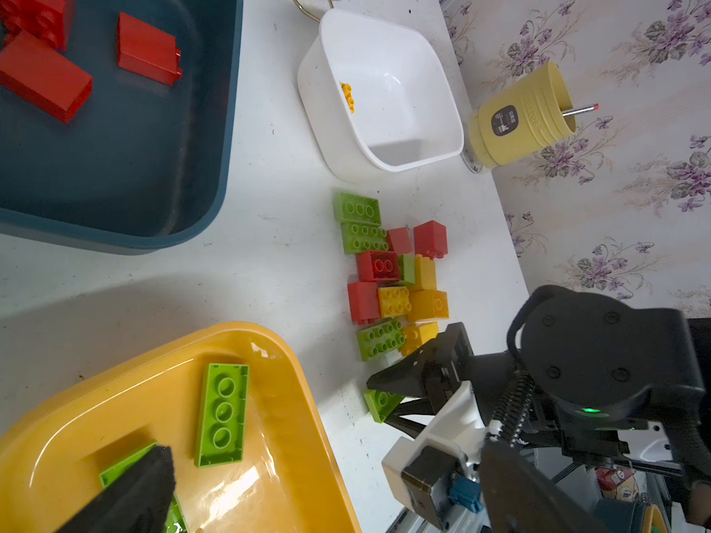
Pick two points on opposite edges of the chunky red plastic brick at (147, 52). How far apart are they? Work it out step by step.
Real size: about 3.6 cm
Opposite edges: (140, 74), (156, 29)
Size in pixels = sqrt((156 - 140)^2 + (74 - 29)^2) = 48 px
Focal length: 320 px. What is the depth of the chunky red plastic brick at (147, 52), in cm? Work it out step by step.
Depth = focal length * real size / size in pixels = 320 * 3.6 / 48 = 24.0 cm
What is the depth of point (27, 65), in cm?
19.3
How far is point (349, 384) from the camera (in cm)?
32.8
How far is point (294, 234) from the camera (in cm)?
31.8
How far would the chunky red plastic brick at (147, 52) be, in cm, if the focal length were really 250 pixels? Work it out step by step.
Depth = focal length * real size / size in pixels = 250 * 3.6 / 48 = 18.8 cm
